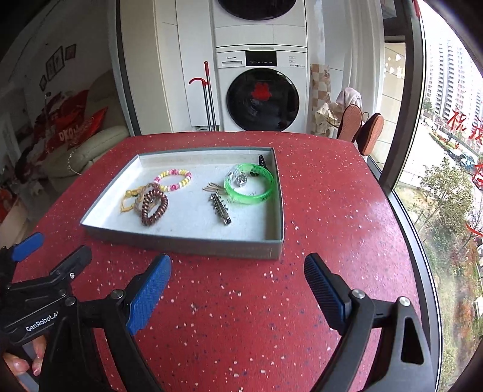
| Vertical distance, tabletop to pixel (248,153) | 23 millimetres |
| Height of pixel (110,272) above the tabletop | 0 millimetres |
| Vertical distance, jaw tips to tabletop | 68 millimetres |
